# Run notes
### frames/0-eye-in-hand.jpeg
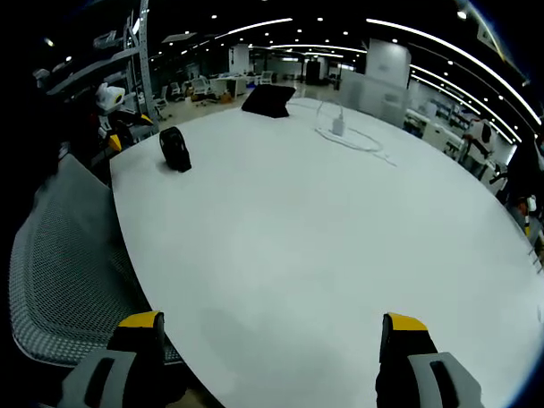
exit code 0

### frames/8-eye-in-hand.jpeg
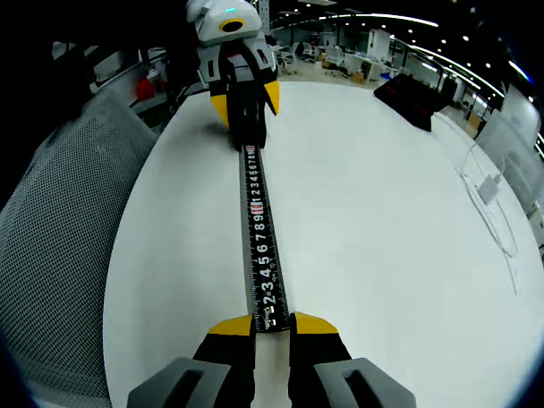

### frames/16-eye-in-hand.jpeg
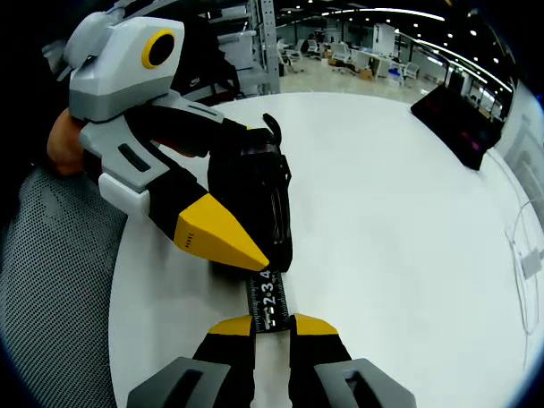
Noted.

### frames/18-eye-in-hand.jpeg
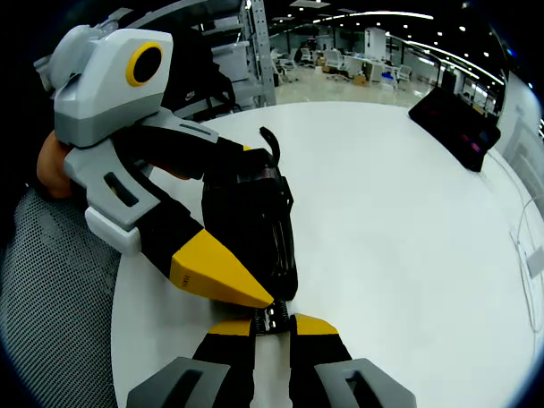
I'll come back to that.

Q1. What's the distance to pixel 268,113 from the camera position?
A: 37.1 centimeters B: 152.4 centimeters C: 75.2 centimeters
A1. A

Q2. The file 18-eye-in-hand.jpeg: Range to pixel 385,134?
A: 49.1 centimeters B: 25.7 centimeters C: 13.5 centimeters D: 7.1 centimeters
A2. B

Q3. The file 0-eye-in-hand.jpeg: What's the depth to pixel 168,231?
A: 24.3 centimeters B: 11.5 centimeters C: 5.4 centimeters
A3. A

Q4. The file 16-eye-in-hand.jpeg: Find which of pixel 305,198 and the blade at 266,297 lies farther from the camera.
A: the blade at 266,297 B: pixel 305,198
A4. B

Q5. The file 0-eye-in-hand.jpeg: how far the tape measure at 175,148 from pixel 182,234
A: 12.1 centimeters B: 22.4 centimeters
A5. B

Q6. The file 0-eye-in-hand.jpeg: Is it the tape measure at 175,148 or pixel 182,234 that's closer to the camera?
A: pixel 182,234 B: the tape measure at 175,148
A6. A

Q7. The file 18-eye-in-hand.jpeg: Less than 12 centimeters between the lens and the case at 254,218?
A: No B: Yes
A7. B

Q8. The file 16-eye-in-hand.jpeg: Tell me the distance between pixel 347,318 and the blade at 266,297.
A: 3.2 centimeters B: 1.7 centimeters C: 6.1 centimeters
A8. C

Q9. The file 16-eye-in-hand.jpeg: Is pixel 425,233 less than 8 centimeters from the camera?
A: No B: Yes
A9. A

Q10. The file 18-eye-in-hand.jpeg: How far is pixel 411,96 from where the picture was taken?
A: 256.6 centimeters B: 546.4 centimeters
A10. A

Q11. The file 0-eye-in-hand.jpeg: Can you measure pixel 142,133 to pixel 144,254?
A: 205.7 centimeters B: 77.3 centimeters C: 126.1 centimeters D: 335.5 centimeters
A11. C

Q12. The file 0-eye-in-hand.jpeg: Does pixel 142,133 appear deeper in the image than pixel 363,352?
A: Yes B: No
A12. A

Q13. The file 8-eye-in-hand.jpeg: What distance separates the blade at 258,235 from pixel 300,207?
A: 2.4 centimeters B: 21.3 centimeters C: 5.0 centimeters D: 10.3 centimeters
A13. C

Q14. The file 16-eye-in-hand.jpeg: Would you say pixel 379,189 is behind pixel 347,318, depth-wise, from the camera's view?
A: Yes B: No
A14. A

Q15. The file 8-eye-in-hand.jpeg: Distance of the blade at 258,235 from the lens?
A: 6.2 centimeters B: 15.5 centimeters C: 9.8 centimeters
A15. B

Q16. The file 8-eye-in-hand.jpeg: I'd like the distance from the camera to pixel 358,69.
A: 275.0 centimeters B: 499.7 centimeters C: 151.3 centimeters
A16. A

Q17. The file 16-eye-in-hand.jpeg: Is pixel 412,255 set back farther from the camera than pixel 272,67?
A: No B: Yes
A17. A

